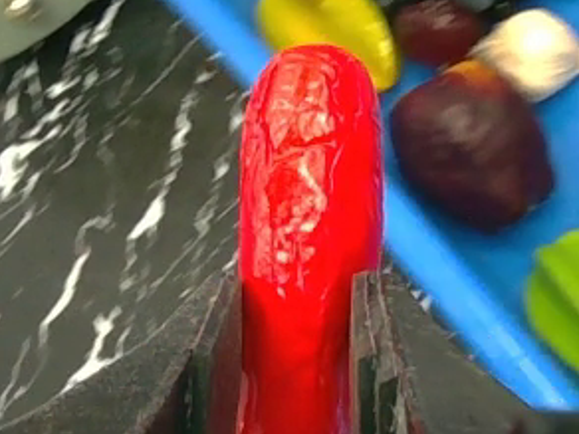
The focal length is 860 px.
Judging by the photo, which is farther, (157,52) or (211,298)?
(157,52)

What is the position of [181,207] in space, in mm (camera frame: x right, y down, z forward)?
(-64, -6, 527)

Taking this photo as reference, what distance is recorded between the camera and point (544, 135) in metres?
0.40

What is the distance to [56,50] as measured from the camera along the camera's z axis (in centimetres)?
61.9

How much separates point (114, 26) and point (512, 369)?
41.6cm

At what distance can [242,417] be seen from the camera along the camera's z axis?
0.477ft

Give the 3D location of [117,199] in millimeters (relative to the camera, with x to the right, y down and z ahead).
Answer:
(-106, -12, 548)

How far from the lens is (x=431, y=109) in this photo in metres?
0.40

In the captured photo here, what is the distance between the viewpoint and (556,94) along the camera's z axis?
0.45 meters

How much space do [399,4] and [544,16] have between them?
0.08 metres

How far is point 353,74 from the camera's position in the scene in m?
0.15

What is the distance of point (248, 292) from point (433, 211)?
0.30 meters

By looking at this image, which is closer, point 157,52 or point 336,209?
point 336,209

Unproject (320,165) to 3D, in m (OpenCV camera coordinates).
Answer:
(0.005, -0.009, 0.146)

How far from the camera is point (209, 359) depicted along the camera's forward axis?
0.351ft

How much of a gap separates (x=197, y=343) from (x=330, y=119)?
5.5 centimetres

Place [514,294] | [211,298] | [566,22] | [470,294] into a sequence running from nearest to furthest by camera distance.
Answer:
[211,298] < [470,294] < [514,294] < [566,22]

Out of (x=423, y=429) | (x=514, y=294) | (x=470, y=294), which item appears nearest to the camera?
(x=423, y=429)

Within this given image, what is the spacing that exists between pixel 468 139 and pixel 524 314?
0.09 metres

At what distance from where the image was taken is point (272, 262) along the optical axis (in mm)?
144

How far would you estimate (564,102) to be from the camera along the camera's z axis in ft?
1.46

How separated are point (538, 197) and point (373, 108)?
26.7 centimetres
